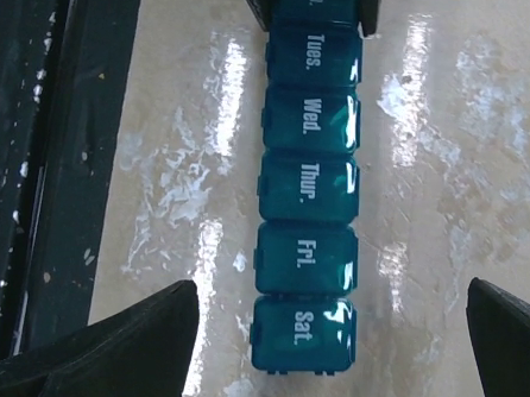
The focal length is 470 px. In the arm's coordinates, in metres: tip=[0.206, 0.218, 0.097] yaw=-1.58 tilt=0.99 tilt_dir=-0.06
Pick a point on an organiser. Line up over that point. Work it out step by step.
Organiser: pixel (309, 182)
Spot straight below the gripper: (327, 290)
Offset right in the image ≈ -0.007 m
Offset up in the image ≈ 0.043 m
Image right, in the arm's axes = (cos(yaw), sin(yaw)) = (cos(-1.58), sin(-1.58)) = (-0.009, -1.000)
Image up, in the arm's axes = (-sin(yaw), cos(yaw)) = (1.000, -0.009)
Move = offset right · image right + offset up · image up = -0.007 · (-0.009, -1.000) + 0.043 · (1.000, -0.009) = (0.043, 0.007) m
New position = tip + move = (0.206, 0.218) + (0.043, 0.007) = (0.249, 0.225) m
Distance to move = √(0.043² + 0.007²) = 0.044 m
Lined up already (within 0.02 m)? 0.044 ≥ 0.02, so no
